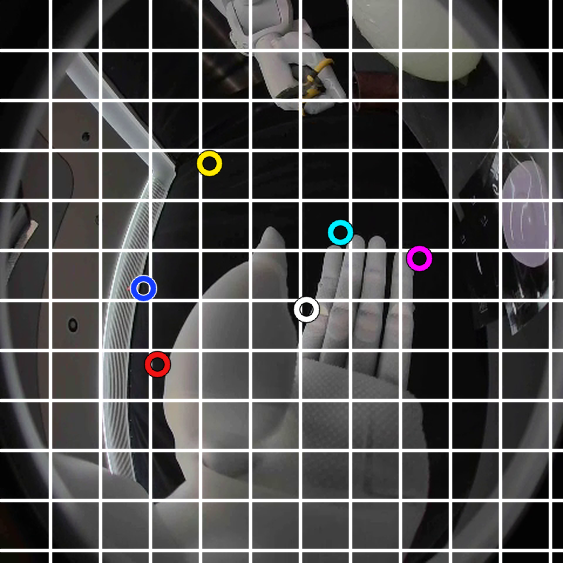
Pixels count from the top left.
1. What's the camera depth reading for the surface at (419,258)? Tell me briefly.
Measured from the camera, the surface at (419,258) is 412 millimetres away.
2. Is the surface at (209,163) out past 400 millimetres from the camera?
Yes.
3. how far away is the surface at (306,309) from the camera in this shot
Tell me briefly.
The distance between the lens and the surface at (306,309) is 501 millimetres.
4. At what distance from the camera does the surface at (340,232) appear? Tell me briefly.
The surface at (340,232) has a depth from the camera of 522 millimetres.
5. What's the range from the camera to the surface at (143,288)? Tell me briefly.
Along the camera's viewing axis, the surface at (143,288) is 932 millimetres out.
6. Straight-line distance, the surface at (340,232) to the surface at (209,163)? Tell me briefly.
The surface at (209,163) lies at a distance from the surface at (340,232) of about 1056 millimetres.
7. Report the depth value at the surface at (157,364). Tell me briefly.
The z-distance from the camera to the surface at (157,364) is 696 millimetres.
